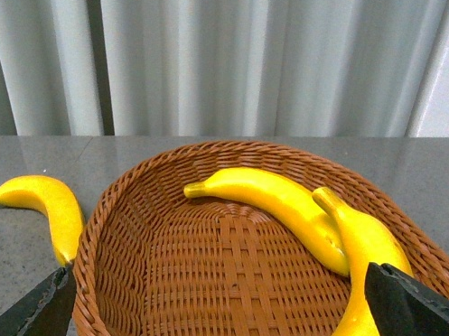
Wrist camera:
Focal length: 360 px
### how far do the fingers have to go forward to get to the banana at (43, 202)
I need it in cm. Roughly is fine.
~25 centimeters

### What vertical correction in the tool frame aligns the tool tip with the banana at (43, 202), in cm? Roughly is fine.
13 centimeters down

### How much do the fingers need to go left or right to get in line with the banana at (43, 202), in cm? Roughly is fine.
15 centimeters left

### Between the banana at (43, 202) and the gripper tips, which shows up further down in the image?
the gripper tips

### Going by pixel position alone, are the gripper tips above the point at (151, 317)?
yes

